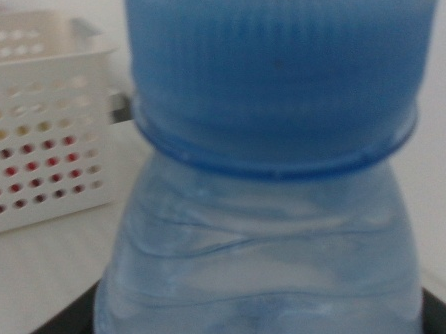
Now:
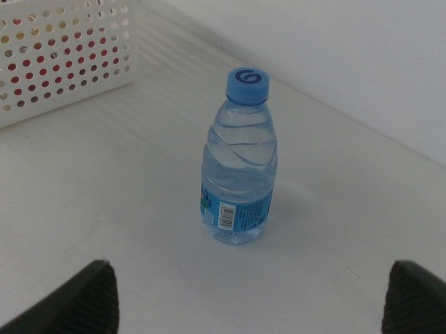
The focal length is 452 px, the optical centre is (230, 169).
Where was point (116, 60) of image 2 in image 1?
[76, 172]
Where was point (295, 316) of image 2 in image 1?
out of view
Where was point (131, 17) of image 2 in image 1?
[98, 113]
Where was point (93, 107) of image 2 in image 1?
[32, 240]
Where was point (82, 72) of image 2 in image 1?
[18, 187]
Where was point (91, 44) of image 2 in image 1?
[30, 148]
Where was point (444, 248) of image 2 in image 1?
out of view
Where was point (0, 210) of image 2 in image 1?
out of view
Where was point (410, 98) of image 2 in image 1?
out of view
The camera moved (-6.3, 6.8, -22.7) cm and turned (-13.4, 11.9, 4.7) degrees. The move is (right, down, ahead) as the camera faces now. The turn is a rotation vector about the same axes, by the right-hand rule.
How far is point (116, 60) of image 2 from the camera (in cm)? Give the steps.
Same point in image 1: (76, 172)
Lens distortion: small
Without the rotation = (76, 172) rotated by (13.4, -11.9, -4.7) degrees = (-48, 78)
Disparity in x = -48 - 116 = -164 px
Pixels from centre = -48 - 230 = -278 px
Depth = (focal length * move right - pixels from centre * move ahead) / disparity = (452 * (-6.3) - (-278) * (-22.7)) / (-164) = (-2847.6 - 6310.6) / (-164) = -9158.2 / (-164) = 55.8 cm
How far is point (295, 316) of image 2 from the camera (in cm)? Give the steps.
Same point in image 1: out of view, so can't triangulate
Depth by eye: about 37.2 cm
